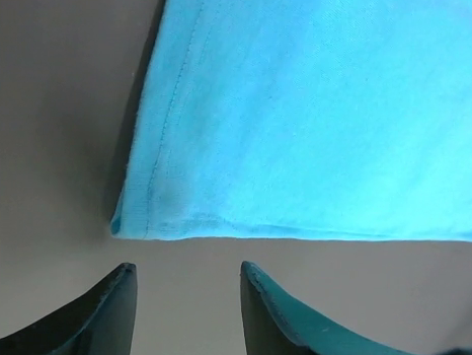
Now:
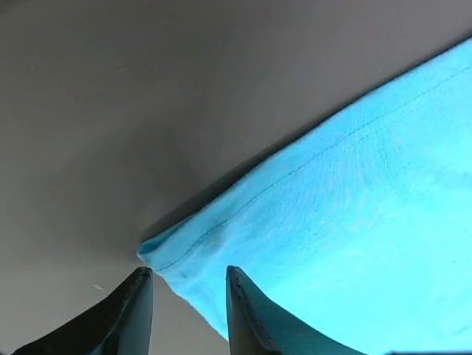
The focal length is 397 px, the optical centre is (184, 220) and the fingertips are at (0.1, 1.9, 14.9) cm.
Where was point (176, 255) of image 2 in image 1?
[142, 214]
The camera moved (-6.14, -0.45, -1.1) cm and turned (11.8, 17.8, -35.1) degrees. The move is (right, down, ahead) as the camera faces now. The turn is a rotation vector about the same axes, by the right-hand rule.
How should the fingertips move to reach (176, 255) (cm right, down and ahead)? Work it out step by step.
In image 1: (142, 214)
Lens distortion: small
Without the rotation = (142, 214) rotated by (-11.8, -17.8, 35.1) degrees = (2, 230)
Parallax in x = 2 - 176 = -174 px
Pixels from centre = 2 - 184 = -182 px
Depth = (focal length * move right - pixels from centre * move ahead) / parallax = (397 * (-6.14) - (-182) * (-1.1)) / (-174) = (-2437.58 - 200.2) / (-174) = -2637.78 / (-174) = 15.2 cm
Right of the camera = (x - centre x) * depth / focal length = (176 - 184) * 15.2 / 397 = -0.3 cm
Down from the camera = (y - centre y) * depth / focal length = (255 - 220) * 15.2 / 397 = 1.3 cm
From the fingertips = (right, down, depth) - fingertips = (-0.3, 1.3, 15.2) - (0.1, 1.9, 14.9) = (-0.4, -0.6, 0.3) cm
Between the fingers? maybe
